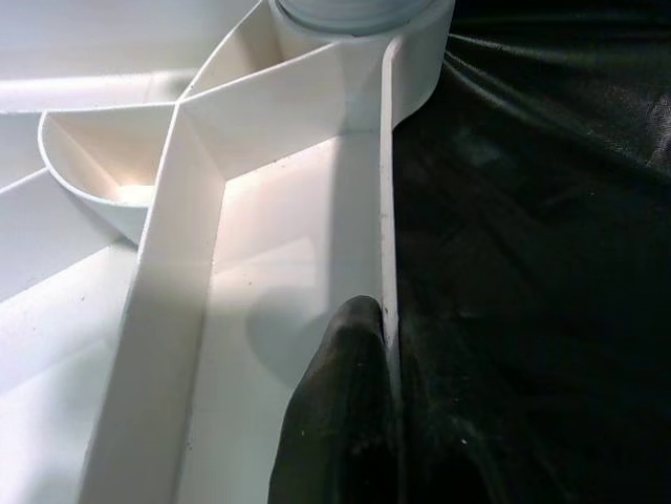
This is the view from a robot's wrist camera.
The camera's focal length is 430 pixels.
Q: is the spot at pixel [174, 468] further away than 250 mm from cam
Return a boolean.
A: False
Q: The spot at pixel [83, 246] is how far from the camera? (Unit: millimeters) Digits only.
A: 159
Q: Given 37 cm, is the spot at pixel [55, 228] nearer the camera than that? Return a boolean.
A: True
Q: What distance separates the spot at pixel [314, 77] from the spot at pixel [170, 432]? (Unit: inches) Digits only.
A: 4.7
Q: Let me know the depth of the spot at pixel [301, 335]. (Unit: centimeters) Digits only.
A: 12.2
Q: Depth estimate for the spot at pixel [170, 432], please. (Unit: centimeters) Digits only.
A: 10.9
